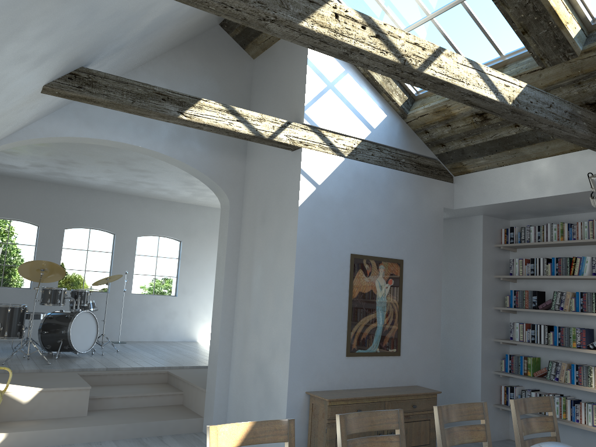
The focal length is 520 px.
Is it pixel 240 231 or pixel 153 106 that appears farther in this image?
pixel 240 231

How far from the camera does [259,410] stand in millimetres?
5248

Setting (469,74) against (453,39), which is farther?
(453,39)

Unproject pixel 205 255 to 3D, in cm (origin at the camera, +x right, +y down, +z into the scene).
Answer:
(-204, 71, 1134)

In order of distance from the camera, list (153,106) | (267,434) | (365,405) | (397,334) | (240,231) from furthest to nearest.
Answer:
1. (240,231)
2. (397,334)
3. (365,405)
4. (153,106)
5. (267,434)

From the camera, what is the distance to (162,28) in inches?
180

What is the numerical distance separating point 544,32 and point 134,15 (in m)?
3.22

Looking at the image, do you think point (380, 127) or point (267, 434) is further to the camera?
point (380, 127)

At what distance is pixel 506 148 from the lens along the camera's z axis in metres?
5.49

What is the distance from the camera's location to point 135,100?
14.2 ft

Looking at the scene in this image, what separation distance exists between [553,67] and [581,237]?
2.28m

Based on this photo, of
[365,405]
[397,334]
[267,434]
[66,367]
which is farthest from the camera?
[66,367]

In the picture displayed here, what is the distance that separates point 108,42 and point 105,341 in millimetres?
7392

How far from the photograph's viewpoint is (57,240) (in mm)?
9781

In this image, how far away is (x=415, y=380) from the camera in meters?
5.71

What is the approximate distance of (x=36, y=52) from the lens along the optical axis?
313 cm

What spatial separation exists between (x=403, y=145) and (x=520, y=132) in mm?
1252

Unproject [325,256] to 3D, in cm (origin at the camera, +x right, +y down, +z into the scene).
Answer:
(27, 34, 520)

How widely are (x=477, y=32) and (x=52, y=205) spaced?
26.8ft

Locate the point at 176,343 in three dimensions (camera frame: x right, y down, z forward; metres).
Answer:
(-2.45, 2.42, 10.38)

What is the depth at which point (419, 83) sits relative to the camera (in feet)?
11.6

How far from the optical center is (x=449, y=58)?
3488 mm

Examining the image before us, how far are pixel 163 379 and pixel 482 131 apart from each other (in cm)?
520
